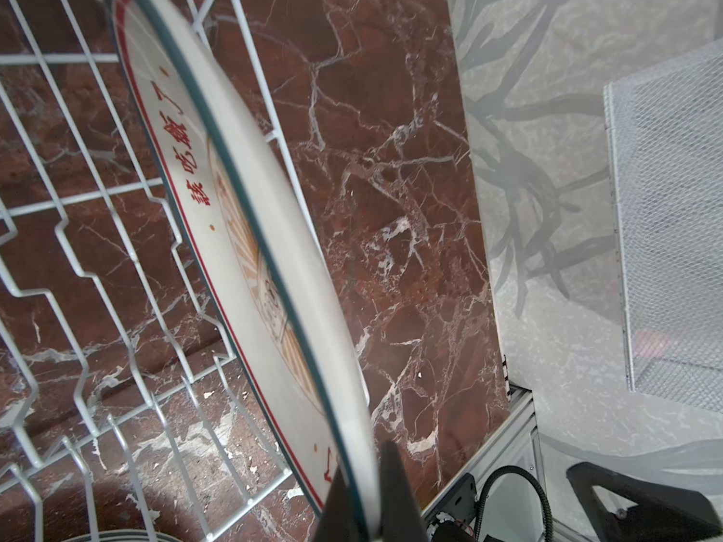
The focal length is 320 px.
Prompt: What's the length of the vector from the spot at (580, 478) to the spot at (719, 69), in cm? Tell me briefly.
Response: The spot at (580, 478) and the spot at (719, 69) are 43cm apart.

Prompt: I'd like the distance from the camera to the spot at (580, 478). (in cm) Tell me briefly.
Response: The range from the camera to the spot at (580, 478) is 19cm.

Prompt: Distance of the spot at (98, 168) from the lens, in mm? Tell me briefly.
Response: The distance from the camera to the spot at (98, 168) is 251mm.

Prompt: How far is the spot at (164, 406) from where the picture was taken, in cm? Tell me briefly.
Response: The z-distance from the camera to the spot at (164, 406) is 28cm.

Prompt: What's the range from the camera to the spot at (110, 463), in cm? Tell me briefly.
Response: The spot at (110, 463) lies at roughly 26cm from the camera.

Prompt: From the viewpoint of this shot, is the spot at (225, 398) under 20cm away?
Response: No

